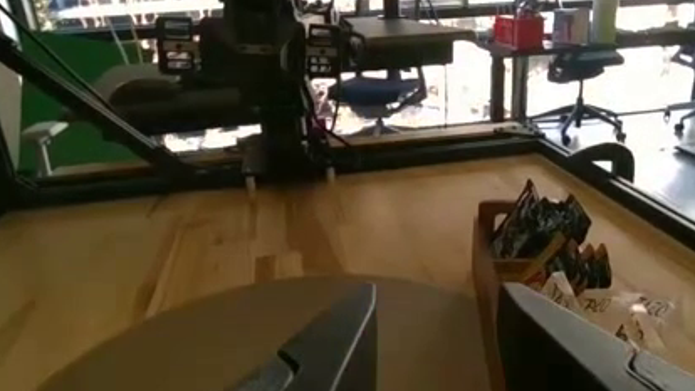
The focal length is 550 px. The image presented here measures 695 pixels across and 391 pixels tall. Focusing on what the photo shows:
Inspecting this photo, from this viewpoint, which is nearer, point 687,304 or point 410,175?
point 687,304

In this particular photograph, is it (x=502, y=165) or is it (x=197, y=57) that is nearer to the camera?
(x=197, y=57)

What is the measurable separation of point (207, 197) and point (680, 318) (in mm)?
550

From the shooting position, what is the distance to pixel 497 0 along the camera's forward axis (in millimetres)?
3299

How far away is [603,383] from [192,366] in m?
0.372

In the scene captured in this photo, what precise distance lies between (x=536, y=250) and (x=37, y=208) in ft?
2.070

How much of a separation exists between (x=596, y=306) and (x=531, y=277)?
0.274ft

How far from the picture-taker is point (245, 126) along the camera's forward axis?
1.035 metres

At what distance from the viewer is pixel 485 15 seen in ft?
10.878

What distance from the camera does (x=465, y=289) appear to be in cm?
45.6

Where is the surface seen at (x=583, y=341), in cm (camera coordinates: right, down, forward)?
(3.4, 2.1, 7.4)

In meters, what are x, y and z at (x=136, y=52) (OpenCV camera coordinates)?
(-1.064, -0.725, 2.883)

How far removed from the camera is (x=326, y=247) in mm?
554

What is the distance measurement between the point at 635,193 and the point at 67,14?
3.174 m

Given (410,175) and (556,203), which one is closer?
(556,203)

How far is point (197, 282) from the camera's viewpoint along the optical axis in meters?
0.505

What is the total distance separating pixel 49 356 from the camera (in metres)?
0.420

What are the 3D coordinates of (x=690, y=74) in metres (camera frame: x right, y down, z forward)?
(2.360, -0.833, 3.547)

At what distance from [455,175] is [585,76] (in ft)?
10.140

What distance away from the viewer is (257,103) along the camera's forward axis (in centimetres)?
72.2

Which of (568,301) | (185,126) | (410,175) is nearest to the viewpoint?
(568,301)

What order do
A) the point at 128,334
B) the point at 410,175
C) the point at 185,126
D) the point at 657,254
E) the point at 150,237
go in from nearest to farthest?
the point at 128,334 → the point at 657,254 → the point at 150,237 → the point at 410,175 → the point at 185,126

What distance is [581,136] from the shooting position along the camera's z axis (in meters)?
3.531
